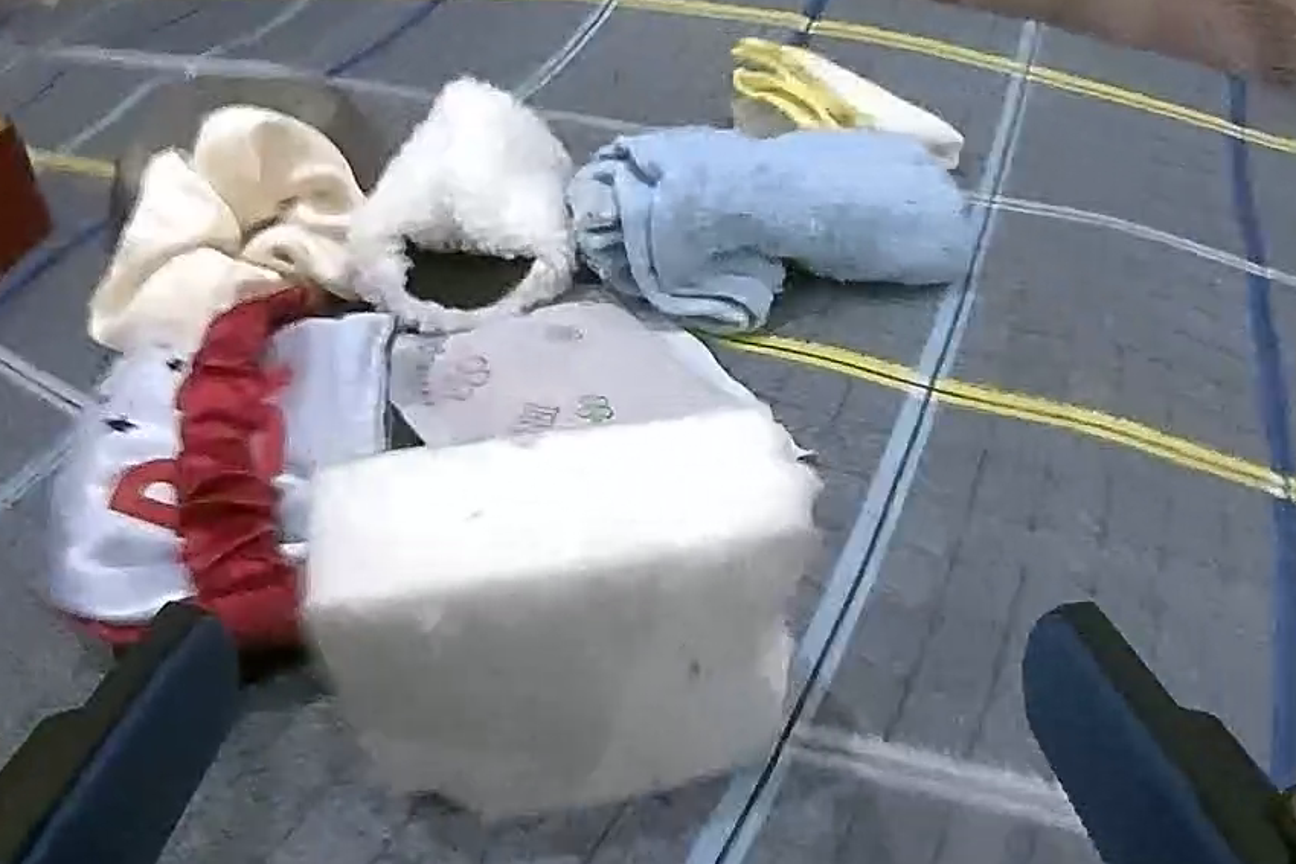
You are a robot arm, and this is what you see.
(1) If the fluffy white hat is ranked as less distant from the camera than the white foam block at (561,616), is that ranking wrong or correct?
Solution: wrong
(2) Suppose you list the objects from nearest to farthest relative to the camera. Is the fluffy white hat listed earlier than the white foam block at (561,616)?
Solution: no
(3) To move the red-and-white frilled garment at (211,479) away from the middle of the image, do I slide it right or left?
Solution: left
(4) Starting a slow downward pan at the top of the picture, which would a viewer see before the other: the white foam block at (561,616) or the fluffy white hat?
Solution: the fluffy white hat
